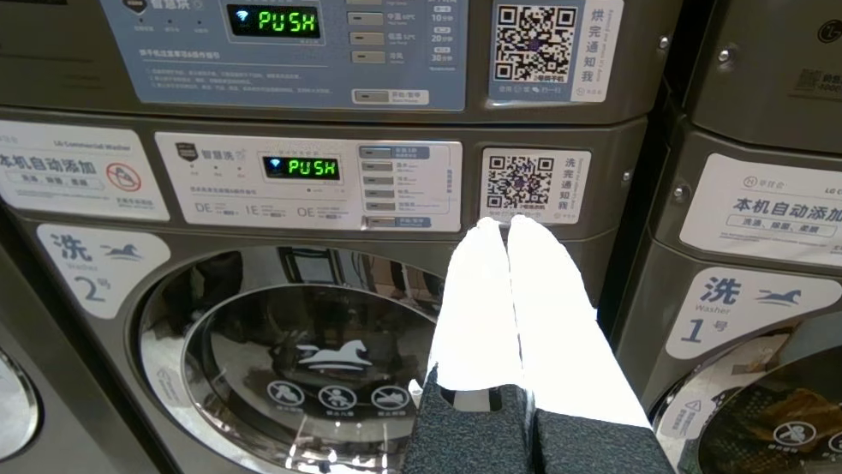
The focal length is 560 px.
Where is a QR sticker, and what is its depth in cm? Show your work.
Position in the image: (535, 27)
Endpoints: (495, 41), (573, 45)
Apparent size = √((573 − 495)² + (45 − 41)²) = 78 px
Real size ≈ 6.3 cm
Depth = focal length × real size / apparent size = 560 × 6.3 / 78 = 45.2 cm
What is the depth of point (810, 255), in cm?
55.1
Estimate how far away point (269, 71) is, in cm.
46.2
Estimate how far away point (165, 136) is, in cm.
51.0
